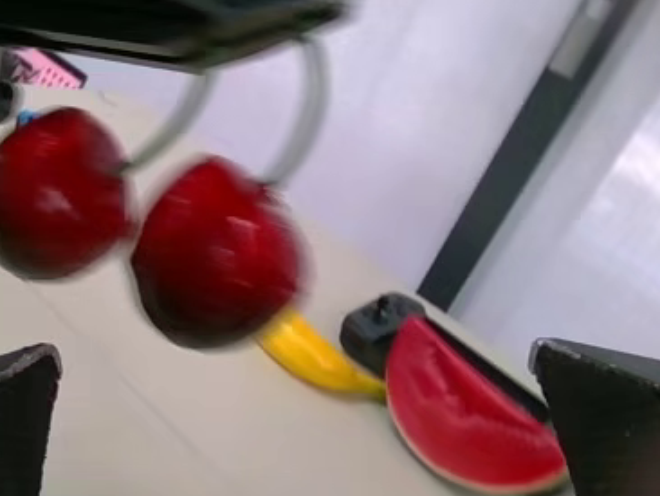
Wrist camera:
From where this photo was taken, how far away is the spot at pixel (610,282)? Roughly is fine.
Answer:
Approx. 79 centimeters.
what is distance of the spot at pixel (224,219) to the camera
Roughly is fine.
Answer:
Approx. 10 centimeters.
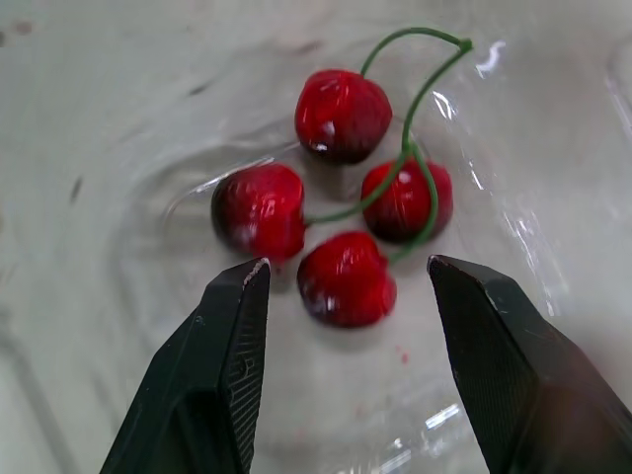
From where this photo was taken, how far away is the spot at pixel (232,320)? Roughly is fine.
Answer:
Approx. 7 centimeters.
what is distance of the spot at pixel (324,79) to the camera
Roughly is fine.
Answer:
Approx. 12 centimeters.
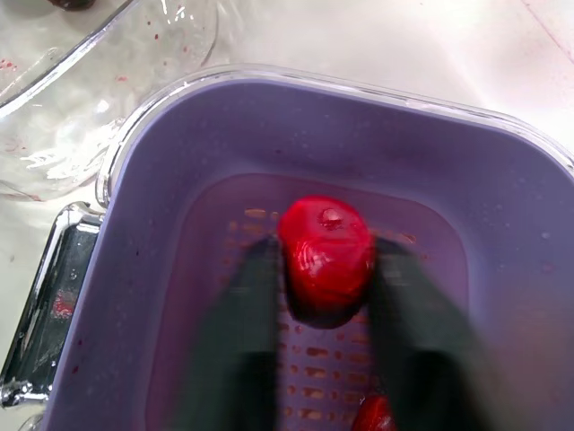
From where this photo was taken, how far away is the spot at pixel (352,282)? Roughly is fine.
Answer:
Approx. 8 centimeters.
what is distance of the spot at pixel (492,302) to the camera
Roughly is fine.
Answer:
Approx. 14 centimeters.
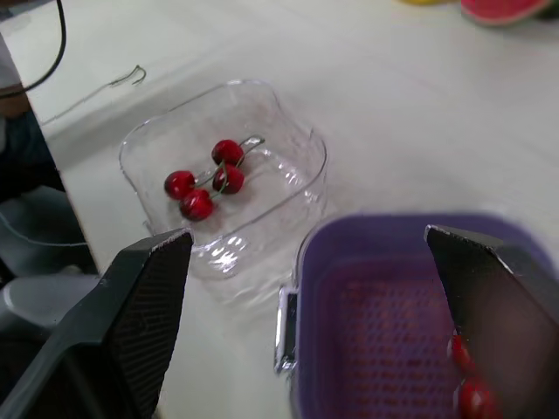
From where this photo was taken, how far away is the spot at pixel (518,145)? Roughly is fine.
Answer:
Approx. 31 centimeters.
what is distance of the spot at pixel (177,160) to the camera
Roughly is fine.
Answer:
Approx. 38 centimeters.
